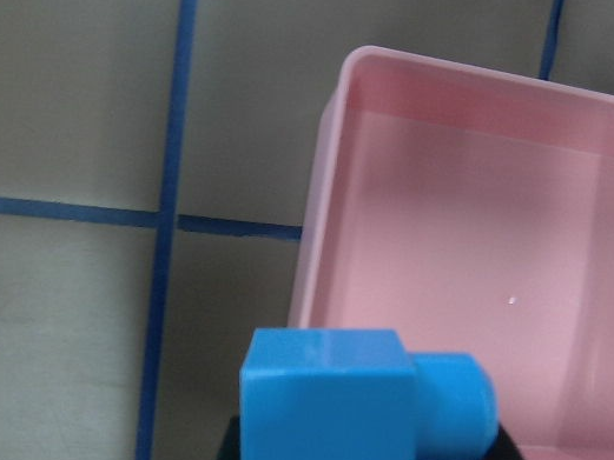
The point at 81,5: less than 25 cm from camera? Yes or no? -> no
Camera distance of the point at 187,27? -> 34.6 cm
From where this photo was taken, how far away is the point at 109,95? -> 34.2 cm
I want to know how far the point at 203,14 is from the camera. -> 34.7 cm
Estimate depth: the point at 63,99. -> 33.8 cm
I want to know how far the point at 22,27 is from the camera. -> 33.3 cm
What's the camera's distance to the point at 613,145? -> 35.8 cm
